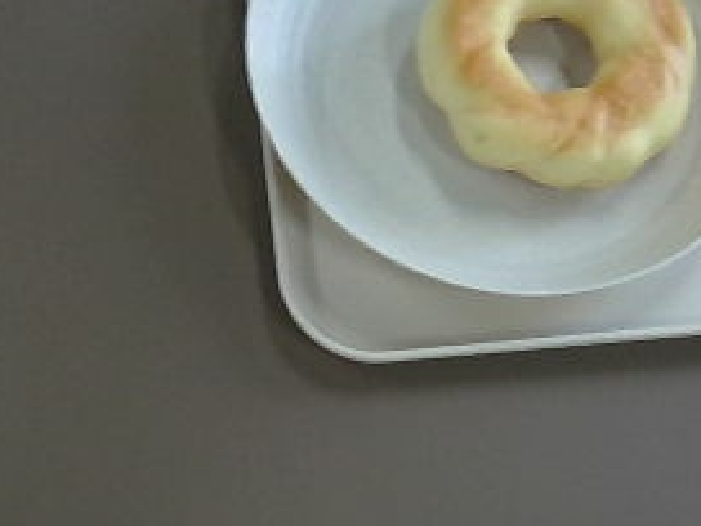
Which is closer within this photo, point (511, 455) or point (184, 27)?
point (511, 455)

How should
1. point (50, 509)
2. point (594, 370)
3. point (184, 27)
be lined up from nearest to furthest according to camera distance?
point (50, 509) → point (594, 370) → point (184, 27)

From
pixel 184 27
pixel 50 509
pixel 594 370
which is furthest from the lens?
pixel 184 27

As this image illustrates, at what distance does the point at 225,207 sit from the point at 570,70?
5.69 inches

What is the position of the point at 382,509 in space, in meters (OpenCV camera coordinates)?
(0.012, 0.087, 0.419)

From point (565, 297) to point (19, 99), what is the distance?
0.730ft

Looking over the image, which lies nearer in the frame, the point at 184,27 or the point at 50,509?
the point at 50,509

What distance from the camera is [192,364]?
433 mm

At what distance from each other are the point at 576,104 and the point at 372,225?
85mm

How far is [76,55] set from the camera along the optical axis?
1.566 feet

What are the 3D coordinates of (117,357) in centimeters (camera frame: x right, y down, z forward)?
(-8.5, 3.4, 43.2)

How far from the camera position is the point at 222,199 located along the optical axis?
0.458 meters

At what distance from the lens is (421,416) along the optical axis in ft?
1.420

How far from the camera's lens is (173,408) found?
1.399 feet

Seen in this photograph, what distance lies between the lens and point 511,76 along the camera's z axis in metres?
0.451

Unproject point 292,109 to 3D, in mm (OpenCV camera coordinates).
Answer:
(-22, -58, 462)

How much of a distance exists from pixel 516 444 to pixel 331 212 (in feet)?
0.350

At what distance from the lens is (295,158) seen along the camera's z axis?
44.0 cm

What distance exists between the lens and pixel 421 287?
0.448 metres

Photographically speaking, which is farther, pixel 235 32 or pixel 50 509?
pixel 235 32

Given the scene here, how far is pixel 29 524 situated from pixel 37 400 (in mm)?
45

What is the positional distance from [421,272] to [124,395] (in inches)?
4.52

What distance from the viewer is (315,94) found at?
0.471 metres
